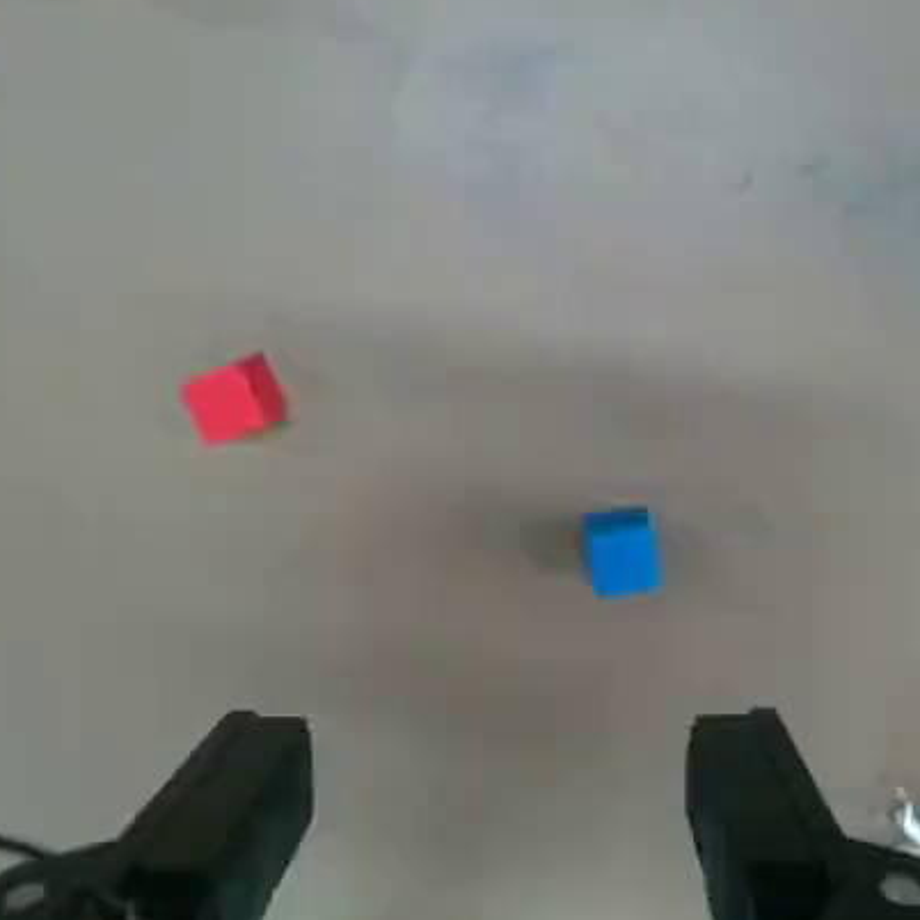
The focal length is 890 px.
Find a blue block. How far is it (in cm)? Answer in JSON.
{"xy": [619, 550], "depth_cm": 46.4}
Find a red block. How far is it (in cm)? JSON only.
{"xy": [232, 401], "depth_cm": 44.6}
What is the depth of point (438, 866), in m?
0.56
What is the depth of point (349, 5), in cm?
42.6
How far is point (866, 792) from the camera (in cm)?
54.1
